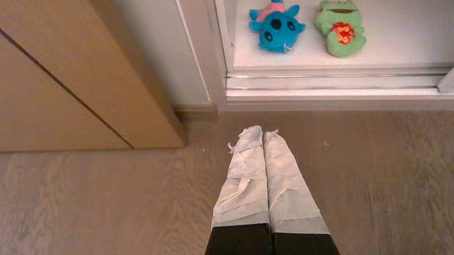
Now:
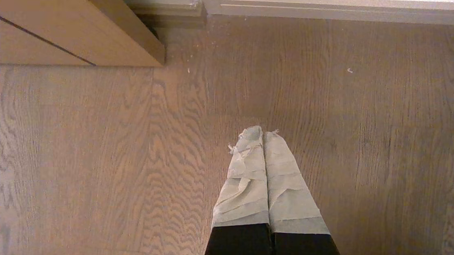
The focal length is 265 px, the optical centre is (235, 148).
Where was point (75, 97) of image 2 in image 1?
[114, 173]
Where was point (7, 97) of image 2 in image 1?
[60, 175]
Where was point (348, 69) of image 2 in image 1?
[325, 143]
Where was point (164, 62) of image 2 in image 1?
[185, 144]
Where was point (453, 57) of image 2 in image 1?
[402, 131]
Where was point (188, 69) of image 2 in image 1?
[203, 149]
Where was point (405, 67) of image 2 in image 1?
[368, 140]
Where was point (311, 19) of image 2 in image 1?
[293, 112]
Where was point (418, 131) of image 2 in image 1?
[390, 187]
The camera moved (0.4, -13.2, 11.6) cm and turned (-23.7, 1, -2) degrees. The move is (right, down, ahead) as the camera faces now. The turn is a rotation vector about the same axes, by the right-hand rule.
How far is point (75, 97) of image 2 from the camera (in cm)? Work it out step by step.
Match in image 1: (114, 173)
Lens distortion: small
Without the rotation = (114, 173) rotated by (23.7, -1, 2) degrees = (103, 55)
Shift in y = 55 - 97 = -42 px
Pixels from centre = 55 - 148 = -93 px
Depth = (focal length · move down - pixels from centre · move ahead) / shift = (265 · (-13.2) - (-93) · 11.6) / (-42) = (-3498 - (-1078.8)) / (-42) = -2419.2 / (-42) = 57.6 cm
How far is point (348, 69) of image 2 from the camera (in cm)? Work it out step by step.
Match in image 1: (325, 143)
Lens distortion: small
Without the rotation = (325, 143) rotated by (23.7, -1, 2) degrees = (331, 30)
Shift in y = 30 - 69 = -39 px
Pixels from centre = 30 - 148 = -118 px
Depth = (focal length · move down - pixels from centre · move ahead) / shift = (265 · (-13.2) - (-118) · 11.6) / (-39) = (-3498 - (-1368.8)) / (-39) = -2129.2 / (-39) = 54.6 cm
